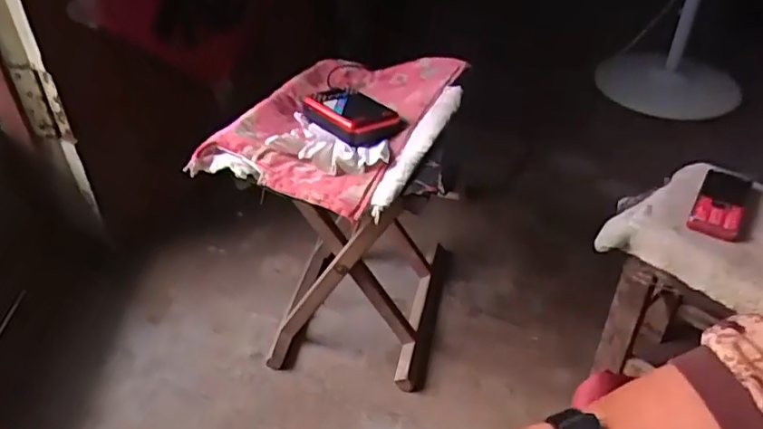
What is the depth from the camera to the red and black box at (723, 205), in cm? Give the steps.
Edges: (732, 174), (711, 236)
True size across the line of sight ≈ 7.8 cm
Size in pixels = √((732 − 711)² + (236 − 174)²) = 65 px
Focal length ≈ 600 px
Depth = focal length × true size ÷ size in pixels = 600 × 7.8 ÷ 65 = 72.0 cm
